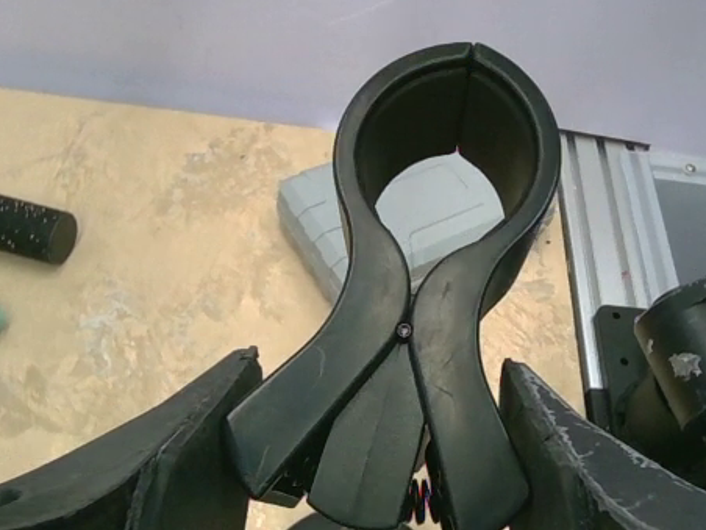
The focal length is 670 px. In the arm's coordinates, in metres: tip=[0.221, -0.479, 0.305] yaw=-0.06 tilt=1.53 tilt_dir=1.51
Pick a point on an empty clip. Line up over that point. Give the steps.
Empty clip: pixel (442, 133)
Going straight down, the gripper lands at: (383, 374)
Error right in the image ≈ 0.010 m
Error up in the image ≈ 0.048 m
Image right, in the arm's axes = (cos(yaw), sin(yaw)) = (cos(-0.06), sin(-0.06)) = (0.998, -0.060)
Image up, in the arm's axes = (-sin(yaw), cos(yaw)) = (0.060, 0.998)
Move = error right * image right + error up * image up = 0.010 * (0.998, -0.060) + 0.048 * (0.060, 0.998) = (0.013, 0.047) m
Goal = tip + move = (0.221, -0.479) + (0.013, 0.047) = (0.234, -0.432) m
Length of the move = sqrt(0.013^2 + 0.047^2) = 0.049 m
Already lined up (within 0.02 m)? 0.049 >= 0.02, so no
